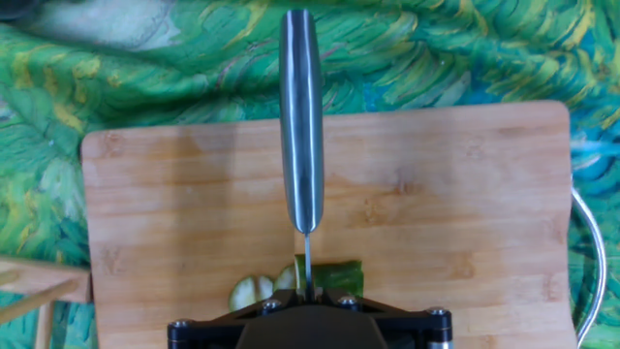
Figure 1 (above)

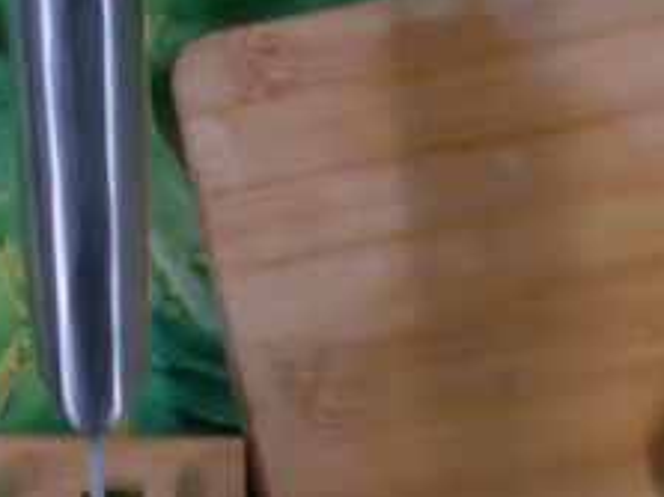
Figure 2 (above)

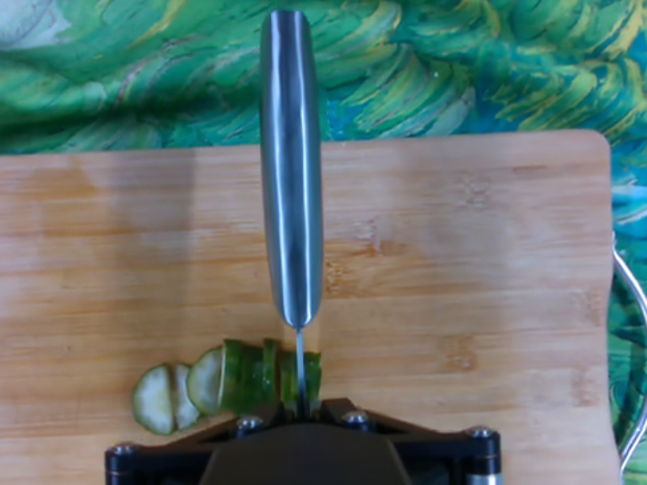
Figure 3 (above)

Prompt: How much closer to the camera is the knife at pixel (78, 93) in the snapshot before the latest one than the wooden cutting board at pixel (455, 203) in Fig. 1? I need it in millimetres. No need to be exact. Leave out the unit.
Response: 151

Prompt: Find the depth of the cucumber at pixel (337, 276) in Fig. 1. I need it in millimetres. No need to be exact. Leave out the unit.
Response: 293

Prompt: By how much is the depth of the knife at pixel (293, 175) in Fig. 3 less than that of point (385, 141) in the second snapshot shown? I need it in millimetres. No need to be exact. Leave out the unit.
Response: 176

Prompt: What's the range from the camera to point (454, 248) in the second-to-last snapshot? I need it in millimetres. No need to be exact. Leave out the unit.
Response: 329

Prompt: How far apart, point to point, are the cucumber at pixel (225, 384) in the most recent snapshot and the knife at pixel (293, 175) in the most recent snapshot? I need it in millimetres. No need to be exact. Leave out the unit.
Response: 164

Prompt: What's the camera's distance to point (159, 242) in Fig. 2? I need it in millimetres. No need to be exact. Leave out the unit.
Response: 336

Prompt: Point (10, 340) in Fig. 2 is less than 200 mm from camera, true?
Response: No.

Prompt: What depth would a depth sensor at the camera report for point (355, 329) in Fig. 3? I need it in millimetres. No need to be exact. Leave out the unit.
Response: 302

